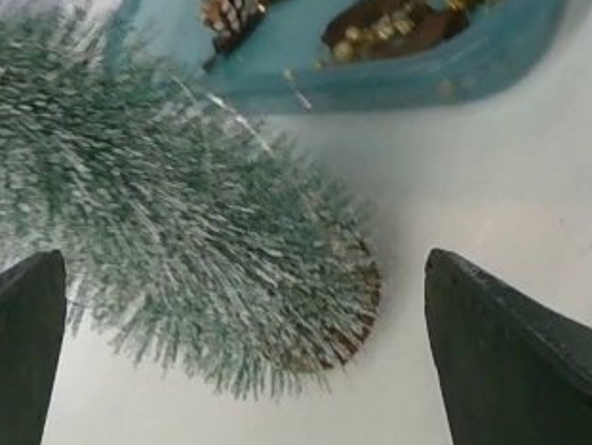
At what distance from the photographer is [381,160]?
1.610 ft

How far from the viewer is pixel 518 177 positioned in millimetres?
429

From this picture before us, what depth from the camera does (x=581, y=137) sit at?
0.415 metres

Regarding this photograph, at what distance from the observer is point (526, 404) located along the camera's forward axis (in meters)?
0.097

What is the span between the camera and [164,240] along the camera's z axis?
11.80 inches

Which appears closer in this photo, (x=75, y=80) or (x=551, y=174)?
(x=75, y=80)

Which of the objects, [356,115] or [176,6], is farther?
[176,6]

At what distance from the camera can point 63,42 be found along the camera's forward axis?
0.838 ft

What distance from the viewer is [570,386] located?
8.4 cm

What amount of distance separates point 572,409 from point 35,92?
0.680 ft

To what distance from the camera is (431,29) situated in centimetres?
47.3

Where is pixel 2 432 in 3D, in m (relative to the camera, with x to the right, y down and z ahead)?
(-0.043, 0.031, 0.108)

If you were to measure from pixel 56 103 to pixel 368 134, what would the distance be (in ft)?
0.947

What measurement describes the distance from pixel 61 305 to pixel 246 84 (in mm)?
339

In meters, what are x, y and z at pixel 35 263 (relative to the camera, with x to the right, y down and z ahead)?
(-0.045, 0.007, 0.128)

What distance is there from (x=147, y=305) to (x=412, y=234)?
0.616 ft

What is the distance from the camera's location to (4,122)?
0.237 meters

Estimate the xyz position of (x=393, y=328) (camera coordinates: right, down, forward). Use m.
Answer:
(0.056, 0.061, 0.441)

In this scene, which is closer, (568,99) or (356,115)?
(568,99)

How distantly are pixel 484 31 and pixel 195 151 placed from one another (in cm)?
16.9

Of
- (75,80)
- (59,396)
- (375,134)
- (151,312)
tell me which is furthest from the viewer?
(59,396)

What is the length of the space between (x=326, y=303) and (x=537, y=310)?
0.959ft

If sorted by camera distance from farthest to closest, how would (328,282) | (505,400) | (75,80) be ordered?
(328,282), (75,80), (505,400)
